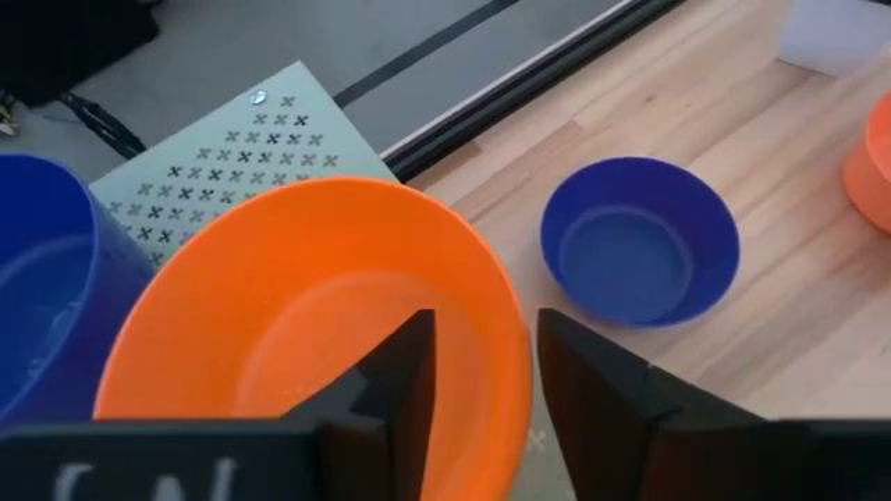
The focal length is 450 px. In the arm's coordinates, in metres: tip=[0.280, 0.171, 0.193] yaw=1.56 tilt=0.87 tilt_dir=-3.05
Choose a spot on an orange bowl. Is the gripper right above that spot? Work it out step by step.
Orange bowl: pixel (298, 280)
Where the gripper would land: (494, 359)
Offset right in the picture ≈ -0.070 m
Offset up in the picture ≈ 0.036 m
Picture right, in the arm's axes = (cos(yaw), sin(yaw)) = (cos(1.56), sin(1.56)) = (0.011, 1.000)
Picture up, in the arm's axes = (-sin(yaw), cos(yaw)) = (-1.000, 0.011)
Move = offset right × picture right + offset up × picture up = -0.070 × (0.011, 1.000) + 0.036 × (-1.000, 0.011) = (-0.037, -0.070) m
Goal = tip + move = (0.280, 0.171) + (-0.037, -0.070) = (0.243, 0.101) m
Distance to move = √((-0.037)² + (-0.070)²) = 0.079 m
Lined up (within 0.02 m)? 0.079 ≥ 0.02, so no
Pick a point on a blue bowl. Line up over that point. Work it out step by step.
Blue bowl: pixel (638, 227)
Where the gripper would land: (494, 359)
Offset right in the picture ≈ 0.107 m
Offset up in the picture ≈ 0.145 m
Picture right, in the arm's axes = (cos(yaw), sin(yaw)) = (cos(1.56), sin(1.56)) = (0.011, 1.000)
Picture up, in the arm's axes = (-sin(yaw), cos(yaw)) = (-1.000, 0.011)
Move = offset right × picture right + offset up × picture up = 0.107 × (0.011, 1.000) + 0.145 × (-1.000, 0.011) = (-0.144, 0.109) m
Goal = tip + move = (0.280, 0.171) + (-0.144, 0.109) = (0.136, 0.280) m
Distance to move = √((-0.144)² + 0.109²) = 0.181 m
Lined up before the move (within 0.02 m)? 0.181 ≥ 0.02, so no
